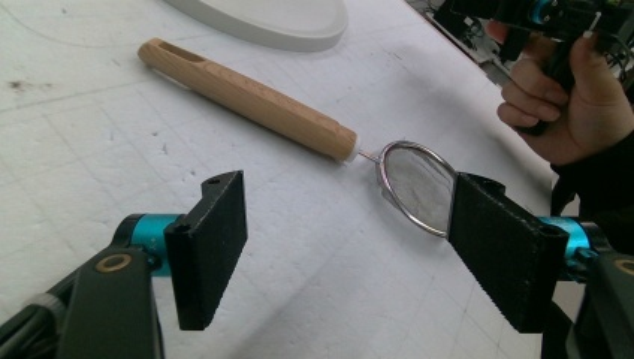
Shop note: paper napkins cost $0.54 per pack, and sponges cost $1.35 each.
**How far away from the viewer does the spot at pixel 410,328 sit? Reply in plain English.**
The spot at pixel 410,328 lies at roughly 15.2 centimetres from the camera.

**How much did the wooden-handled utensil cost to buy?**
Can't tell from the photo.

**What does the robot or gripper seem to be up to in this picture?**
It seems to be getting ready to pick up a utensil lying on the white surface.

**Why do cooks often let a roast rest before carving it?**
Resting helps the meat hold on to more of its juices when it is cut.

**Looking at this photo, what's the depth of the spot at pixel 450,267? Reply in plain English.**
Relative to the camera, the spot at pixel 450,267 sits at a depth of 19.1 centimetres.

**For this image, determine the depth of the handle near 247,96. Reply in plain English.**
From where the picture was taken, the handle near 247,96 is about 16.9 centimetres away.

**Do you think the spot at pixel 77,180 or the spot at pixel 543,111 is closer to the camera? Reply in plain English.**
The nearer to the camera, of the spot at pixel 77,180 and the spot at pixel 543,111, is the spot at pixel 77,180.

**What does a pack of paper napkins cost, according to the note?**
A pack of paper napkins costs $0.54.

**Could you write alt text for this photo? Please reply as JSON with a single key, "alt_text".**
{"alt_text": "A small mesh strainer with a wooden handle lies on a white surface between two black gripper jaws, with a person's hand at the upper right."}

